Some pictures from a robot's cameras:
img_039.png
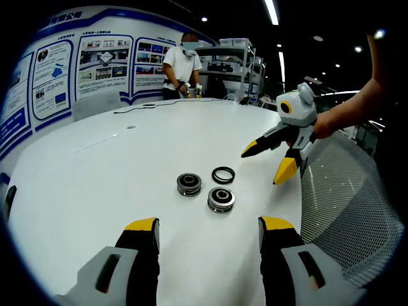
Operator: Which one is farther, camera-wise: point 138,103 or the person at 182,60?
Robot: Point 138,103.
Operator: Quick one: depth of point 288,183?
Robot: 10.4 in.
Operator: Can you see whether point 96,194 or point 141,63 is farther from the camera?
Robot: Point 141,63.
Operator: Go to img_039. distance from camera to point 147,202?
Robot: 7.4 in.
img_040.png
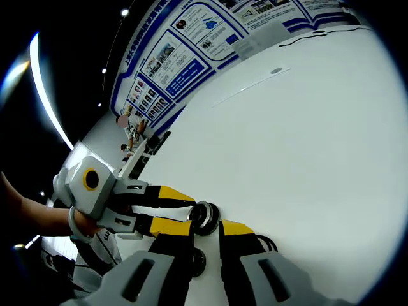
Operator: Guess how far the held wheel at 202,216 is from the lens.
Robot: 5.6 in.
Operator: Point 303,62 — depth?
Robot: 8.6 in.
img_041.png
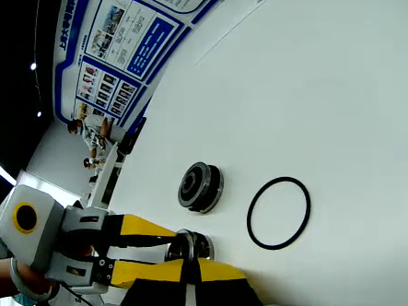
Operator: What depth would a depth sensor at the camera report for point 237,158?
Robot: 6.2 in.
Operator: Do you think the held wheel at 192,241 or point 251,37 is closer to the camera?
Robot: The held wheel at 192,241.
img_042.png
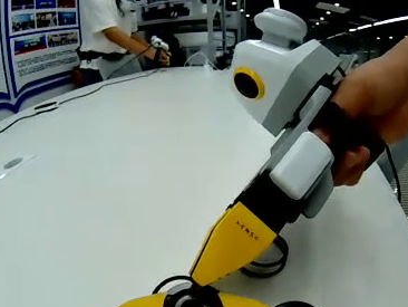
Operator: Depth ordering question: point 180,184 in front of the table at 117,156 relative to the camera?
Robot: Yep.
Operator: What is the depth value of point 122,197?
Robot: 9.3 in.
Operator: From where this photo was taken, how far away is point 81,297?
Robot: 5.0 in.
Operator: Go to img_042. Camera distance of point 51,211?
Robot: 8.4 in.
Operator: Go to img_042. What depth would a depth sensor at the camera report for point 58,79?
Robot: 81.3 in.
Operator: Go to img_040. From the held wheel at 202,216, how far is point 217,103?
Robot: 15.8 in.
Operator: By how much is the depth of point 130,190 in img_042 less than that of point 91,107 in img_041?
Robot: 117.9 in.
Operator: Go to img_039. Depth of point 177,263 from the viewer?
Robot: 4.5 in.
